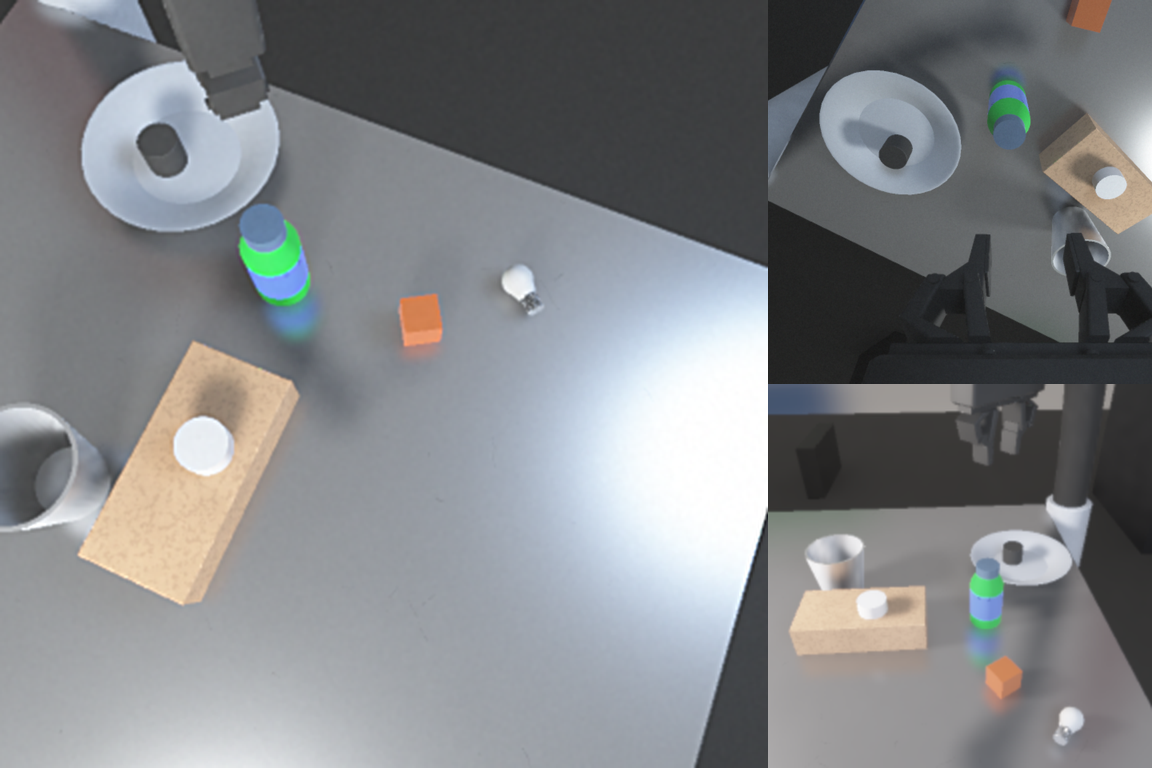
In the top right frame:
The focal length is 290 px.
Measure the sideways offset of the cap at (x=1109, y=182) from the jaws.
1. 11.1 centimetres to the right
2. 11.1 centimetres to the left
1. 11.1 centimetres to the right
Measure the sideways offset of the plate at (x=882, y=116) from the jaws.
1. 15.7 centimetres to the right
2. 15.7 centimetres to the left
2. 15.7 centimetres to the left
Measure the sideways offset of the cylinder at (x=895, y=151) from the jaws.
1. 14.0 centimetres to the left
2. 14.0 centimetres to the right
1. 14.0 centimetres to the left
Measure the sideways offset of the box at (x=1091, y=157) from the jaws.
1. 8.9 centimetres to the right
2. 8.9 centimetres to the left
1. 8.9 centimetres to the right
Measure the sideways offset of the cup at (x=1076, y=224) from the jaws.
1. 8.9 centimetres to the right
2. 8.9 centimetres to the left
1. 8.9 centimetres to the right
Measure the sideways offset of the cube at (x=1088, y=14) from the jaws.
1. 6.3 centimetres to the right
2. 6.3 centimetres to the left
1. 6.3 centimetres to the right
